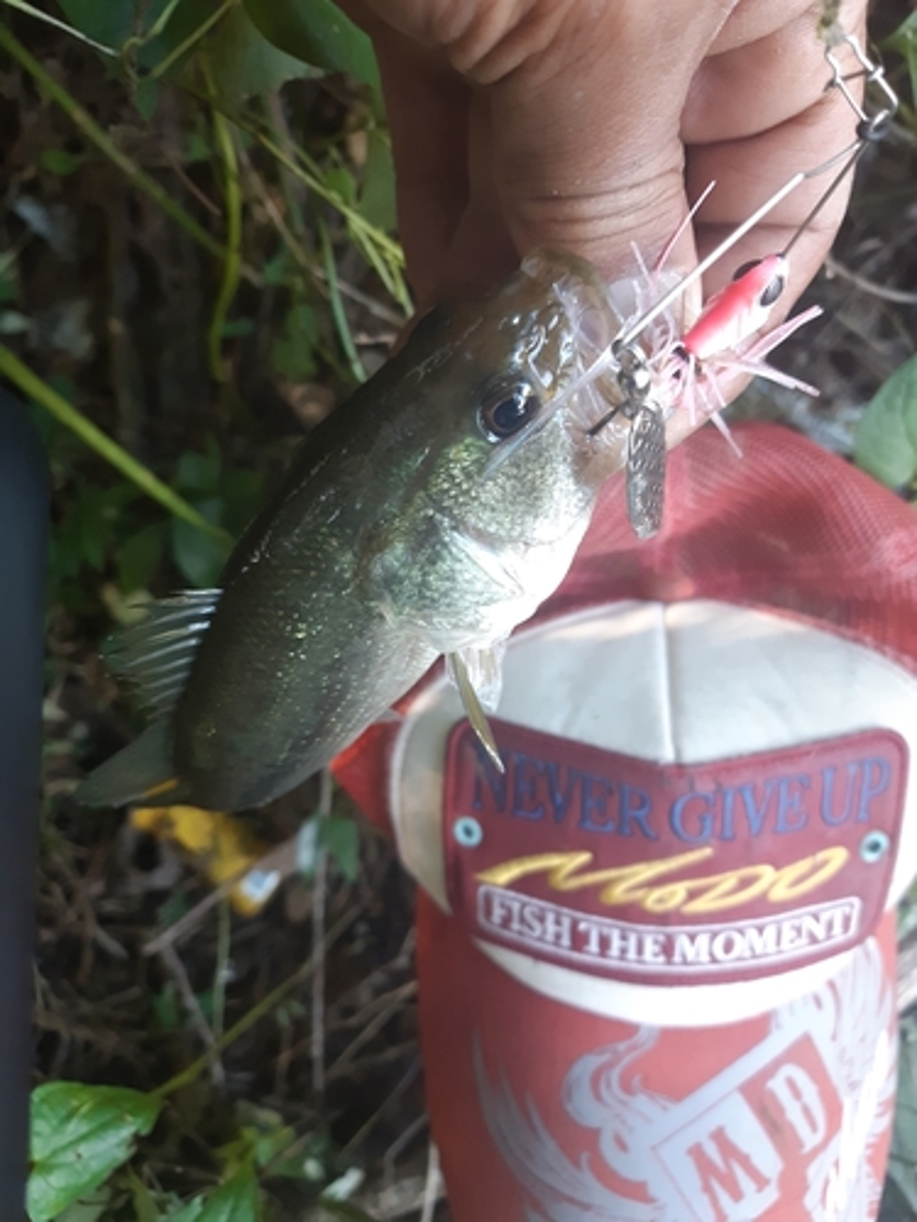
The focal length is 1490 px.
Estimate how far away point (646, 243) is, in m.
0.26
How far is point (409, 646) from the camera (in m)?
0.30
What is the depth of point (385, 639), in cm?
29.9
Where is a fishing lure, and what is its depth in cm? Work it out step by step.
Position in the image: (722, 316)
Opposite edges: (629, 516), (879, 67)
Apparent size = sqrt((879 - 629)**2 + (516 - 67)**2) = 514 px
Actual size ~ 8.5 cm
Depth = focal length * actual size / apparent size = 1490 * 8.5 / 514 = 24.6 cm
